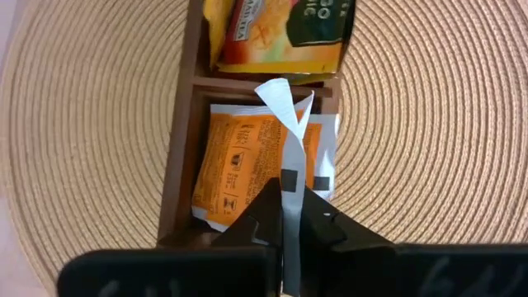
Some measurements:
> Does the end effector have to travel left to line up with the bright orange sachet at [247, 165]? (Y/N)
Y
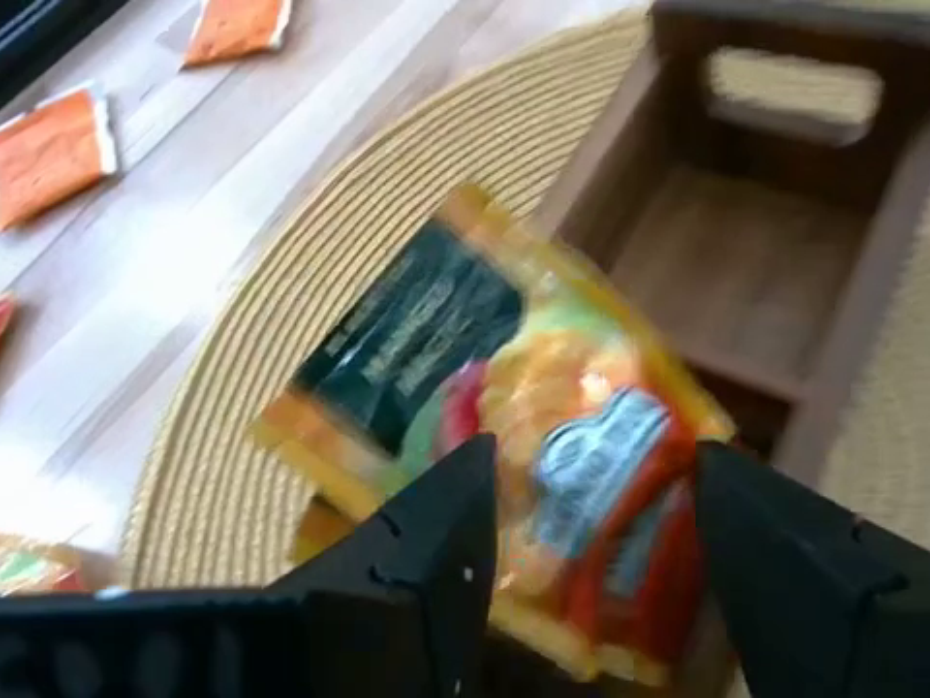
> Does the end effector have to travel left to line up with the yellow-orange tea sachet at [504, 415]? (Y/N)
Y
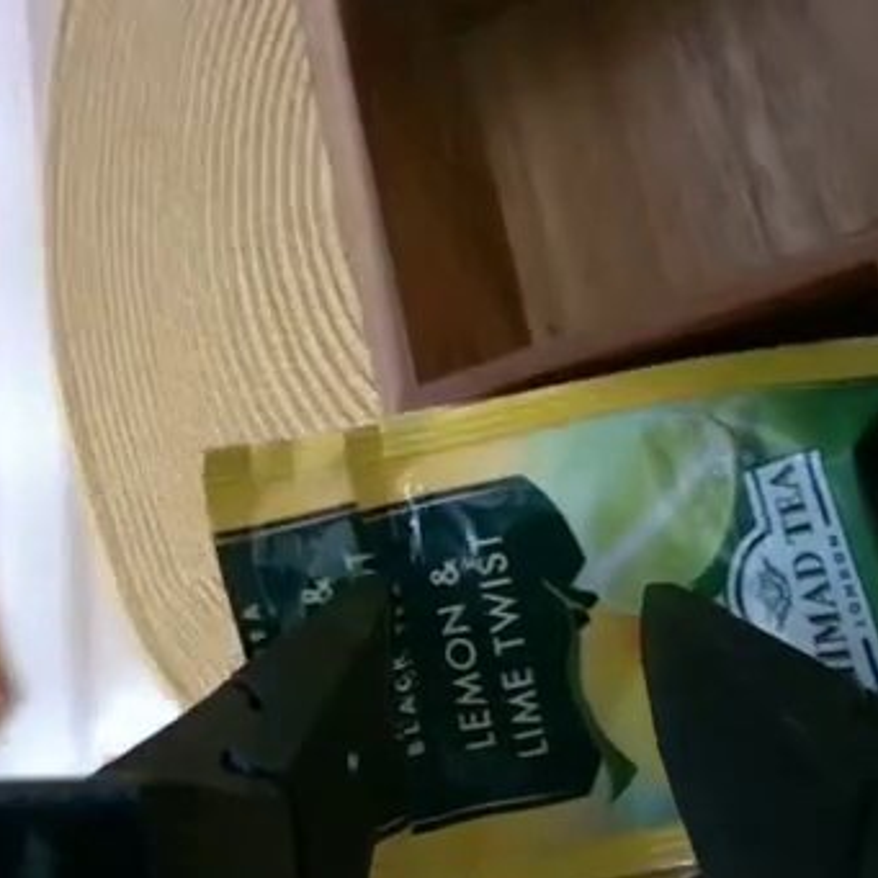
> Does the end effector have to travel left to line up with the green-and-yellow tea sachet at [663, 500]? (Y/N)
N
